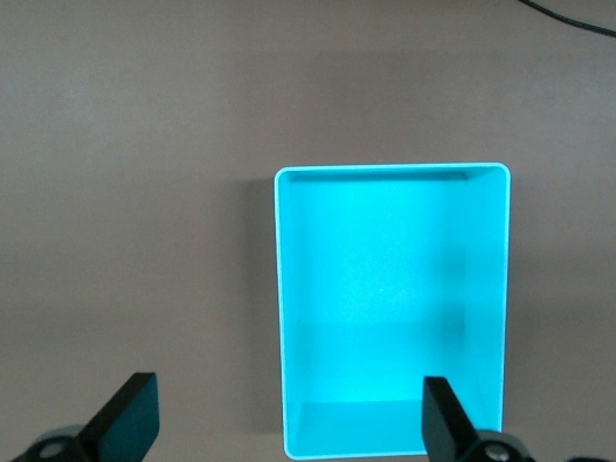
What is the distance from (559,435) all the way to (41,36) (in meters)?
0.821

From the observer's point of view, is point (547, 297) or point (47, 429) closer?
point (547, 297)

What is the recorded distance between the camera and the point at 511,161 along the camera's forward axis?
21.37 inches

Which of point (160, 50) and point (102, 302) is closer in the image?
point (160, 50)

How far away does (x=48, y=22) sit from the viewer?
1.741ft

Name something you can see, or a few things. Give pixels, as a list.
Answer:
- bin [392,171]

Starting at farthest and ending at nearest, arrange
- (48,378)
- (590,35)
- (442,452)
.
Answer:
(48,378) > (590,35) > (442,452)

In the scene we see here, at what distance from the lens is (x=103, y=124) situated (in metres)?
0.546

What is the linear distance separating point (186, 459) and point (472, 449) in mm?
592

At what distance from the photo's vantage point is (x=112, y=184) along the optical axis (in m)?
0.557

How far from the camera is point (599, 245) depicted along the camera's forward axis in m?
0.555

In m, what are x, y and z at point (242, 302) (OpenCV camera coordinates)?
(-0.082, 0.089, 0.574)

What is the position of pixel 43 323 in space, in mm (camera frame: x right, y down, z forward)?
(-334, 117, 584)

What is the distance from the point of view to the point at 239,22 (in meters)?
0.526

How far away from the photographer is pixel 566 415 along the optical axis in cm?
58.7

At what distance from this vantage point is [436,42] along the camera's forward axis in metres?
0.524

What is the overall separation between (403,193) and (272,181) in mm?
160

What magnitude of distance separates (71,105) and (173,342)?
314 millimetres
